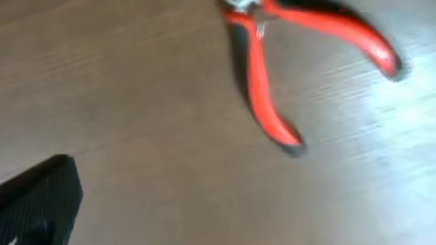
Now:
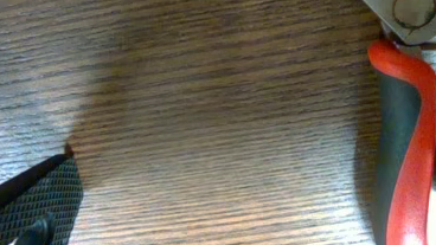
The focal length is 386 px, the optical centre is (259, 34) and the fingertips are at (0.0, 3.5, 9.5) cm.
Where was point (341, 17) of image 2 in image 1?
[207, 2]
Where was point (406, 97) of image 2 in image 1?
[244, 31]
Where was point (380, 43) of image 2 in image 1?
[227, 10]
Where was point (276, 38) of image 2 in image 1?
[181, 14]
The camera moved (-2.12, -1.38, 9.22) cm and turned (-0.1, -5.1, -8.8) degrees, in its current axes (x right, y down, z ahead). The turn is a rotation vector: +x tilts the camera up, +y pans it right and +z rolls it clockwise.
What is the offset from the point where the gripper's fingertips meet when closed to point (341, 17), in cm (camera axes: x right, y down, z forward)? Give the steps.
In image 1: (207, 2)
Lens distortion: small
With the camera's turn undone = (207, 2) rotated by (0.1, 5.1, 8.8) degrees = (247, -3)
Parallax in x = 247 - 341 = -94 px
Pixels from centre = 247 - 259 = -12 px
Depth = (focal length · move right - pixels from centre · move ahead) / parallax = (386 · (-2.12) - (-12) · 9.22) / (-94) = (-818.32 - (-110.64)) / (-94) = -707.68 / (-94) = 7.5 cm
Right of the camera = (x - centre x) · depth / focal length = (341 - 259) · 7.5 / 386 = 1.6 cm
Down from the camera = (y - centre y) · depth / focal length = (17 - 34) · 7.5 / 386 = -0.3 cm
Offset = (right, down, depth) - fingertips = (1.6, -0.3, 7.5) - (0.0, 3.5, 9.5) = (1.6, -3.8, -2.0) cm
Would closing now pinch that exact spot? no
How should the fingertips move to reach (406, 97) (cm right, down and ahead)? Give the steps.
In image 1: (244, 31)
Lens distortion: small
With the camera's turn undone = (244, 31) rotated by (0.1, 5.1, 8.8) degrees = (279, 31)
Parallax in x = 279 - 406 = -127 px
Pixels from centre = 279 - 259 = 20 px
Depth = (focal length · move right - pixels from centre · move ahead) / parallax = (386 · (-2.12) - 20 · 9.22) / (-127) = (-818.32 - 184.4) / (-127) = -1002.72 / (-127) = 7.9 cm
Right of the camera = (x - centre x) · depth / focal length = (406 - 259) · 7.9 / 386 = 3.0 cm
Down from the camera = (y - centre y) · depth / focal length = (97 - 34) · 7.9 / 386 = 1.3 cm
Offset = (right, down, depth) - fingertips = (3.0, 1.3, 7.9) - (0.0, 3.5, 9.5) = (3.0, -2.2, -1.6) cm
Would closing now pinch that exact spot? no
